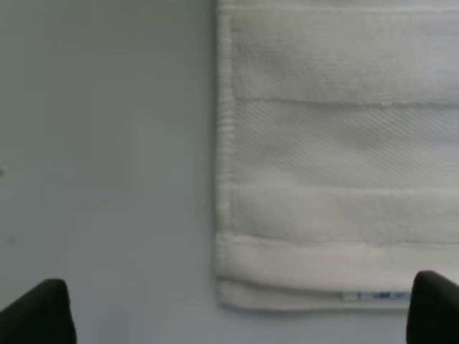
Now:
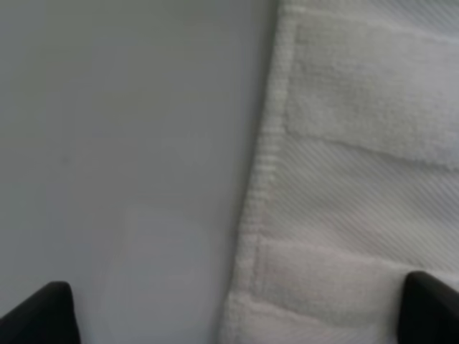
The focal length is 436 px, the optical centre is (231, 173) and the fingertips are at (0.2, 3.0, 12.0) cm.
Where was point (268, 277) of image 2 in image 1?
[241, 214]
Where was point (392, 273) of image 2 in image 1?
[337, 196]
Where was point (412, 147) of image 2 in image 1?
[328, 93]
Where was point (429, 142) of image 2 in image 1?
[338, 87]
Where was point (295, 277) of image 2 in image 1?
[262, 210]
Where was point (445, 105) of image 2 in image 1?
[346, 57]
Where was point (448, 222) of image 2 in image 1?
[371, 148]
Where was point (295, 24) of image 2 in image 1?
[229, 18]
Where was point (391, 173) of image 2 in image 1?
[318, 116]
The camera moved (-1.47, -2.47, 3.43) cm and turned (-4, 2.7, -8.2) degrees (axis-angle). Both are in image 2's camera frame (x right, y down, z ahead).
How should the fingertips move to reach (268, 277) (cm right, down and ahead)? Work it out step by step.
In image 1: (241, 214)
Lens distortion: small
Without the rotation = (241, 214) rotated by (4, -2.7, 8.2) degrees = (217, 183)
Disparity in y = 183 − 277 = -94 px
Pixels from centre = 183 − 173 = 10 px
Depth = (focal length × move down − pixels from centre × move ahead) / disparity = (436 × (-2.47) − 10 × 3.43) / (-94) = (-1076.92 − 34.3) / (-94) = -1111.22 / (-94) = 11.8 cm
Right of the camera = (x − centre x) × depth / focal length = (268 − 231) × 11.8 / 436 = 1.0 cm
Down from the camera = (y − centre y) × depth / focal length = (277 − 173) × 11.8 / 436 = 2.8 cm
Offset = (right, down, depth) − fingertips = (1.0, 2.8, 11.8) − (0.2, 3.0, 12.0) = (0.8, -0.2, -0.2) cm
Would closing now pinch that exact spot? yes
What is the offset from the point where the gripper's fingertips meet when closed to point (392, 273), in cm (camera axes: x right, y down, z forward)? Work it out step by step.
In image 1: (337, 196)
Lens distortion: small
Without the rotation = (337, 196) rotated by (4, -2.7, 8.2) degrees = (313, 179)
Disparity in y = 179 − 273 = -94 px
Pixels from centre = 179 − 173 = 6 px
Depth = (focal length × move down − pixels from centre × move ahead) / disparity = (436 × (-2.47) − 6 × 3.43) / (-94) = (-1076.92 − 20.58) / (-94) = -1097.5 / (-94) = 11.7 cm
Right of the camera = (x − centre x) × depth / focal length = (392 − 231) × 11.7 / 436 = 4.3 cm
Down from the camera = (y − centre y) × depth / focal length = (273 − 173) × 11.7 / 436 = 2.7 cm
Offset = (right, down, depth) − fingertips = (4.3, 2.7, 11.7) − (0.2, 3.0, 12.0) = (4.1, -0.3, -0.3) cm
Would closing now pinch that exact spot? maybe
